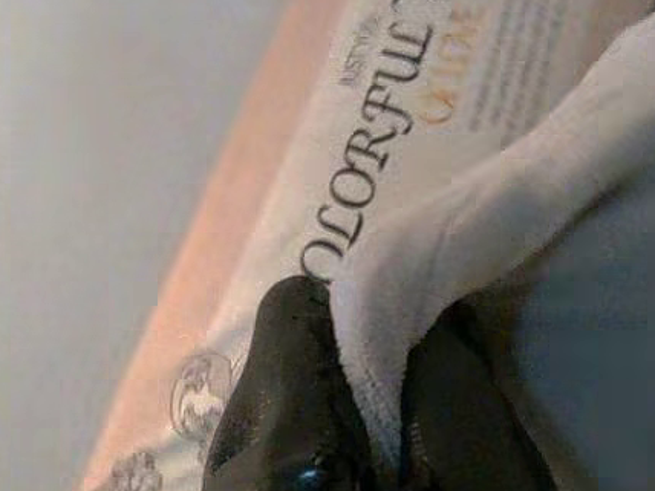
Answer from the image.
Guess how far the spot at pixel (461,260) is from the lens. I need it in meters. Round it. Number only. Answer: 0.08
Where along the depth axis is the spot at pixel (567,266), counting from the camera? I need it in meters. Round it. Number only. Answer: 0.09
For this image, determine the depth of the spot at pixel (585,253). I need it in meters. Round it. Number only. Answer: 0.09
